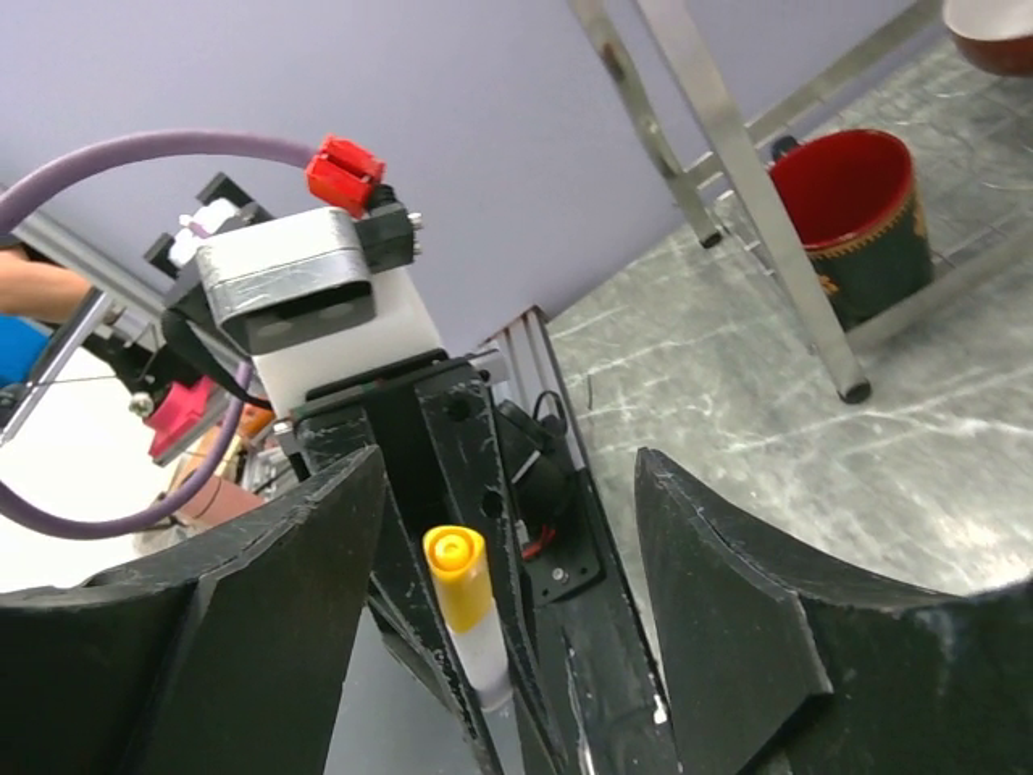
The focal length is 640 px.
Tell me how wide the yellow cap is. Use a full sentence.
Answer: The yellow cap is approximately 11 mm in width.
